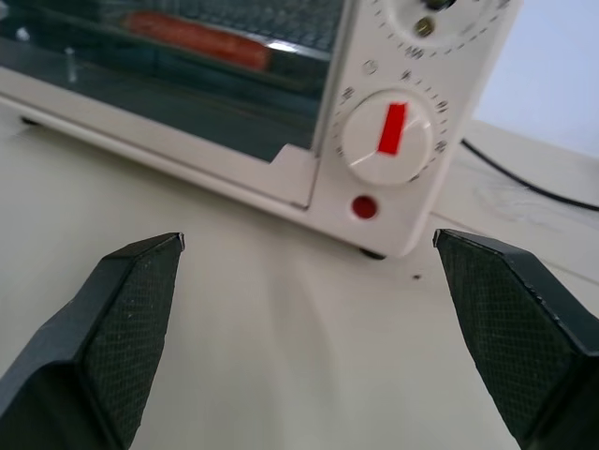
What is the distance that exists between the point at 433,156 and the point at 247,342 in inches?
4.81

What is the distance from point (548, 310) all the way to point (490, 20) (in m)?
0.13

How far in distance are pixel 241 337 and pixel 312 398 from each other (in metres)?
0.04

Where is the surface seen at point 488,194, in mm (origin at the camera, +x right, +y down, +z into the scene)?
(174, -27, 329)

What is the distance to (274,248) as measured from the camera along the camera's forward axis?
229 mm

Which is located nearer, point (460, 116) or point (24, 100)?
point (460, 116)

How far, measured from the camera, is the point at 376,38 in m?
0.16

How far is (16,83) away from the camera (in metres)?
0.24

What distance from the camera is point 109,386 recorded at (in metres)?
0.06

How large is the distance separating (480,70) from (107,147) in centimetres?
20.7

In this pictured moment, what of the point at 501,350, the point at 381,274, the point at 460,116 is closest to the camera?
the point at 501,350

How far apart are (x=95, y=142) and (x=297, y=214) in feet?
0.44

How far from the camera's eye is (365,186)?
18.6 cm

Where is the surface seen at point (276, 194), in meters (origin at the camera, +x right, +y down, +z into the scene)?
(-0.010, -0.016, 0.203)

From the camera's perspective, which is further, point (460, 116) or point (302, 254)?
point (302, 254)

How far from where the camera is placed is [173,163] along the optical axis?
0.708ft

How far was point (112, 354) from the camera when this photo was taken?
0.06 meters

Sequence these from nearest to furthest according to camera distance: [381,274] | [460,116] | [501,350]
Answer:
[501,350] < [460,116] < [381,274]

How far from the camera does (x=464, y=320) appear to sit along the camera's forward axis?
8.6 centimetres

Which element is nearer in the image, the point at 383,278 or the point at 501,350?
the point at 501,350

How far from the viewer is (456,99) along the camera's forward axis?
0.16 metres

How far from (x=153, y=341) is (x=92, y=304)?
20mm

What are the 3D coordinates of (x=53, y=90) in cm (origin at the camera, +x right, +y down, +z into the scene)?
(-15.3, -8.5, 23.2)
